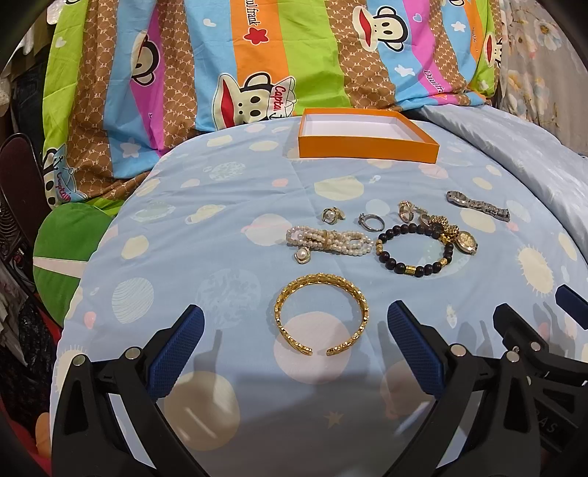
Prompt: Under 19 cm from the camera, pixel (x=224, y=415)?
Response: Yes

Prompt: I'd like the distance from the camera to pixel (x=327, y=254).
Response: 17.5 cm

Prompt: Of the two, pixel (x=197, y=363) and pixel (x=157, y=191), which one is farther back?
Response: Pixel (x=157, y=191)

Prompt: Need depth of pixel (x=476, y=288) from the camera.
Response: 13.2 cm

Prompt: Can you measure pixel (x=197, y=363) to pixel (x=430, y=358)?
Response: 13.0 cm

